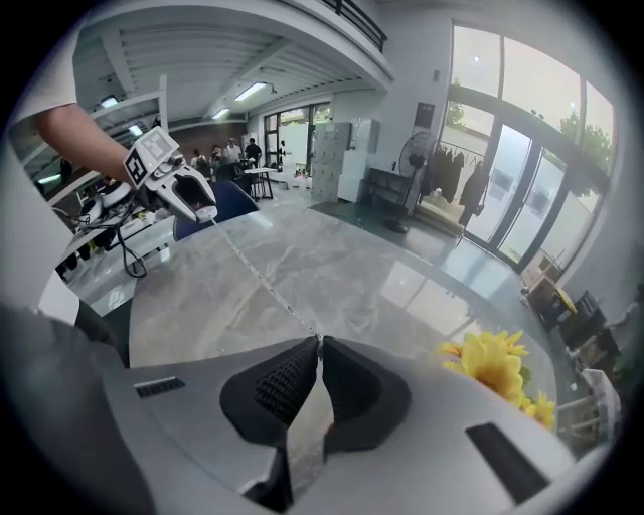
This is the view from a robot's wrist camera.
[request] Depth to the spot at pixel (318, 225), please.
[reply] approx. 50.6 centimetres
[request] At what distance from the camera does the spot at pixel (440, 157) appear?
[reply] approx. 184.3 centimetres
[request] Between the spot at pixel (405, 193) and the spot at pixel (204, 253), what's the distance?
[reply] approx. 321.7 centimetres
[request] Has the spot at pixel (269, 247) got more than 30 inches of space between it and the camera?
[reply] no
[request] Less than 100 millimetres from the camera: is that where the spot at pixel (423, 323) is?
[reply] no
